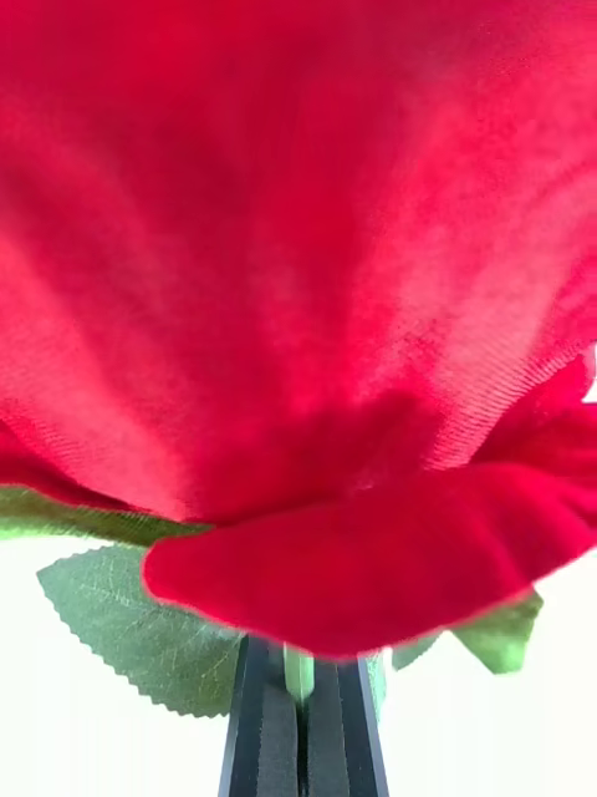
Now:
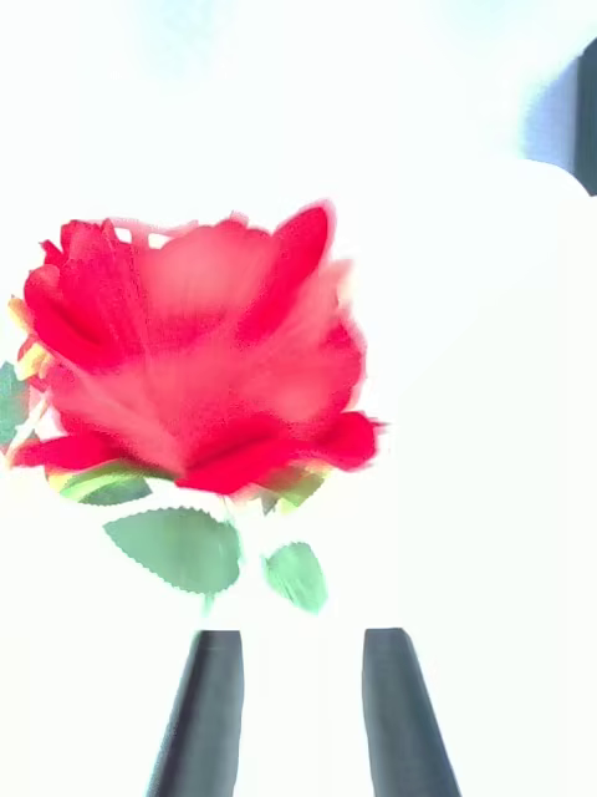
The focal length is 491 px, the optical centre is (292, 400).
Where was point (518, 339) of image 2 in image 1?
out of view
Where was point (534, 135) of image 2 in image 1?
out of view
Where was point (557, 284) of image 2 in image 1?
out of view
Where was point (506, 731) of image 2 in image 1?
out of view
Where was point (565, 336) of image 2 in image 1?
out of view
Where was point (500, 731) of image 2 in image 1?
out of view
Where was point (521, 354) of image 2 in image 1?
out of view
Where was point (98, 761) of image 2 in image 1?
out of view
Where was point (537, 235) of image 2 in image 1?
out of view
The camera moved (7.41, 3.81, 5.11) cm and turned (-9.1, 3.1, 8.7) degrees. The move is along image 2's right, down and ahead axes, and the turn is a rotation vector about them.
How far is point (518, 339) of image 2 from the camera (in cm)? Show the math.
Match in image 1: out of view, so can't triangulate
Depth by eye ≈ 38.4 cm
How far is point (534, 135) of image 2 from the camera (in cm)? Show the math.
Match in image 1: out of view, so can't triangulate
Depth by eye ≈ 42.1 cm
